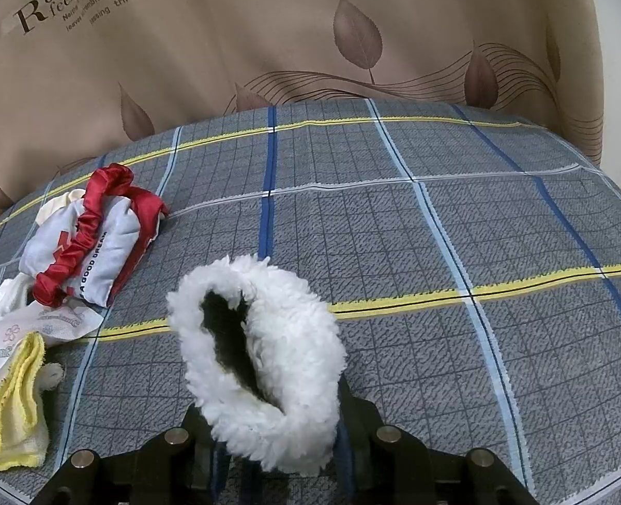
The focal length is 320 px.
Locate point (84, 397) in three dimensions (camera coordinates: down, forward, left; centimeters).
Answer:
(7.2, 12.2, 11.8)

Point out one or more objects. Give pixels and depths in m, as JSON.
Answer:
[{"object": "plaid cover", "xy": [491, 253], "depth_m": 0.160}, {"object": "leaf-patterned curtain", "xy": [284, 20], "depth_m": 0.267}]

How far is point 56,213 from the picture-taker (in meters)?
0.177

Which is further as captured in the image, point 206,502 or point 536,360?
point 536,360

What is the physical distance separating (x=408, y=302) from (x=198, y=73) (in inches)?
12.18

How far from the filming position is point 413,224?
18.5 cm

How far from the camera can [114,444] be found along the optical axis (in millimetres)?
104

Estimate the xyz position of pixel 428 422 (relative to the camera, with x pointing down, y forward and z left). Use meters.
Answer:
(0.063, 0.102, -0.047)

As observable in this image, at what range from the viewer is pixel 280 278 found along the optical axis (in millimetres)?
97

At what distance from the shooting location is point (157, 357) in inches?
5.40

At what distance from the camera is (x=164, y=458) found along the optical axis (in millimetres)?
58

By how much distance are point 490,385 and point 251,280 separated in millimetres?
104

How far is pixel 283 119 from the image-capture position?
306mm

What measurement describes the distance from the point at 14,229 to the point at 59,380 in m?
0.317

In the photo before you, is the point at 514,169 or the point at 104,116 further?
the point at 104,116

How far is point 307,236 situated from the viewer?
0.188 metres

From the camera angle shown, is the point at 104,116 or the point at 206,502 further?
the point at 104,116

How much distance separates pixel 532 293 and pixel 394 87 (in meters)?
0.284
